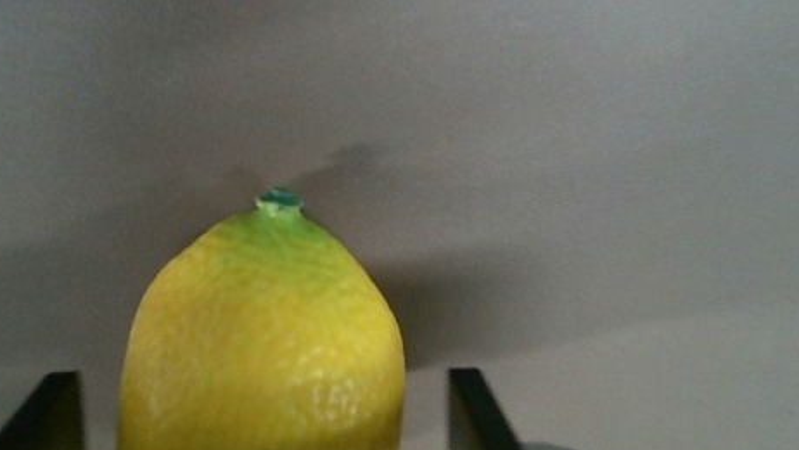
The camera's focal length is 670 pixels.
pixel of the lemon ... (x=262, y=390)
